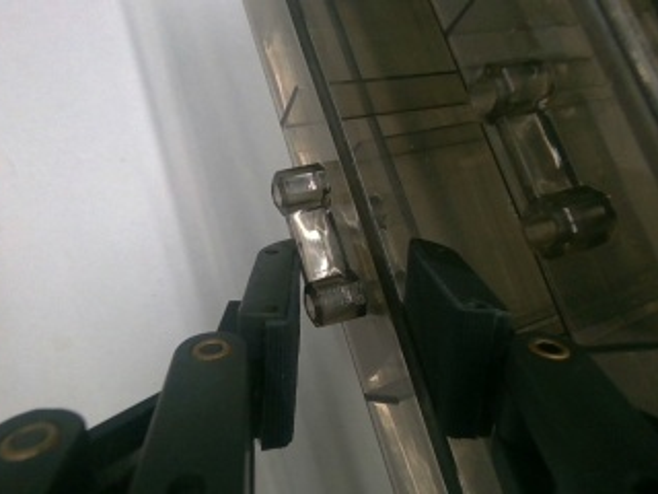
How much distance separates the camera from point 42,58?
142 millimetres

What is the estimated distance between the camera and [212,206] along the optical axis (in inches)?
5.80

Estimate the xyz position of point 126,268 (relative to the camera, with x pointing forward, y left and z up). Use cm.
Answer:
(13.3, 6.2, -0.7)

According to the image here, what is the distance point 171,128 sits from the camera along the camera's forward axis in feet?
0.492

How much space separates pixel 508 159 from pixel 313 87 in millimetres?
39

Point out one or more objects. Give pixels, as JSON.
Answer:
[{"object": "clear drawer handle", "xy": [317, 248]}]

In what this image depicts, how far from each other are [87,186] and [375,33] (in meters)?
0.098

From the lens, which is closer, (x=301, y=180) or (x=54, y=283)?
(x=301, y=180)

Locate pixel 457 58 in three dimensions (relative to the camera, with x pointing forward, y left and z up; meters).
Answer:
(0.085, -0.024, 0.036)

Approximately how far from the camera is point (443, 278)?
0.073 meters

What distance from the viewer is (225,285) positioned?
14.2cm

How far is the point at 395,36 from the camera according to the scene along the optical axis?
97 mm

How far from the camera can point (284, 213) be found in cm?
8.7

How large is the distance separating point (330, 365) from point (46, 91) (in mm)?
128

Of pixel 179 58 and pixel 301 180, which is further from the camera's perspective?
pixel 179 58

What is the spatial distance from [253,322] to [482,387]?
36 millimetres

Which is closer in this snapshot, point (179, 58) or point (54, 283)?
point (54, 283)

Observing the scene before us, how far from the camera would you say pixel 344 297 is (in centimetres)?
8.1
